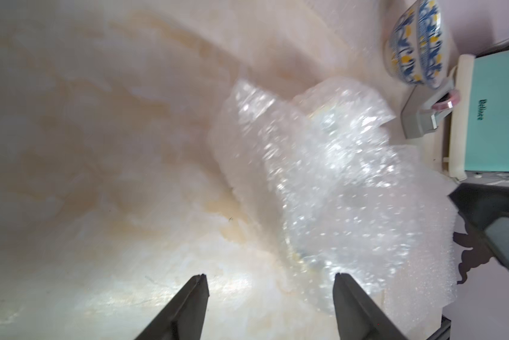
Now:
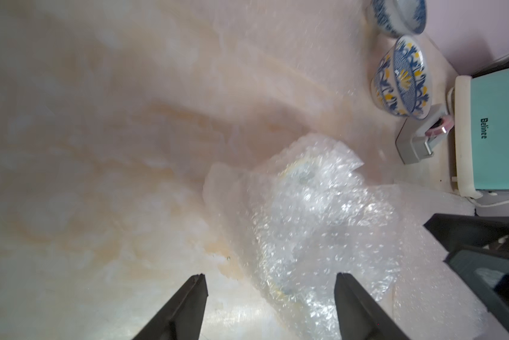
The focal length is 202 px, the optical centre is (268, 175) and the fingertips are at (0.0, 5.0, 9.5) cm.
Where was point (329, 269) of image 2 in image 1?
[348, 231]
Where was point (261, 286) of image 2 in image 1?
[279, 246]
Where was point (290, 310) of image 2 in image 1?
[307, 274]
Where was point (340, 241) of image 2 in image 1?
[358, 203]
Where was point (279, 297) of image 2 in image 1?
[298, 259]
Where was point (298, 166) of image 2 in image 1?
[324, 113]
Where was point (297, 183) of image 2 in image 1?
[323, 132]
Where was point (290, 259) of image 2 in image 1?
[310, 217]
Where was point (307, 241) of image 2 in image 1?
[325, 200]
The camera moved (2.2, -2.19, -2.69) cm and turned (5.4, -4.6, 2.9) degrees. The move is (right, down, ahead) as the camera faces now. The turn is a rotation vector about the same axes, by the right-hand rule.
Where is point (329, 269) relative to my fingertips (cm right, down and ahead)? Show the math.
Same point in image 1: (348, 231)
Lens distortion: small
Corrected for the turn = (348, 231) rotated by (-5.4, 4.6, -2.9) degrees = (374, 250)
Shift in x = 374 - 329 = 45 px
Pixels from centre = 374 - 268 = 106 px
Depth = (focal length * move right - pixels from centre * move ahead) / shift = (202 * 2.2 - 106 * (-2.69)) / 45 = (444.4 - (-285.14)) / 45 = 729.54 / 45 = 16.2 cm
Right of the camera ~ 4.9 cm
Down from the camera ~ 7.0 cm
Offset = (right, down, depth) - fingertips = (4.9, 7.0, 16.2) - (0.0, 5.0, 9.5) = (4.9, 2.0, 6.7) cm
Would the fingertips close on that exact spot? no
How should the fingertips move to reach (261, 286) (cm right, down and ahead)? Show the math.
Same point in image 1: (279, 246)
Lens distortion: small
Corrected for the turn = (279, 246) rotated by (-5.4, 4.6, -2.9) degrees = (300, 268)
Shift in x = 300 - 261 = 39 px
Pixels from centre = 300 - 268 = 32 px
Depth = (focal length * move right - pixels from centre * move ahead) / shift = (202 * 2.2 - 32 * (-2.69)) / 39 = (444.4 - (-86.08)) / 39 = 530.48 / 39 = 13.6 cm
Right of the camera ~ -0.4 cm
Down from the camera ~ 7.0 cm
Offset = (right, down, depth) - fingertips = (-0.4, 7.0, 13.6) - (0.0, 5.0, 9.5) = (-0.4, 2.0, 4.1) cm
Would the fingertips close on that exact spot? no
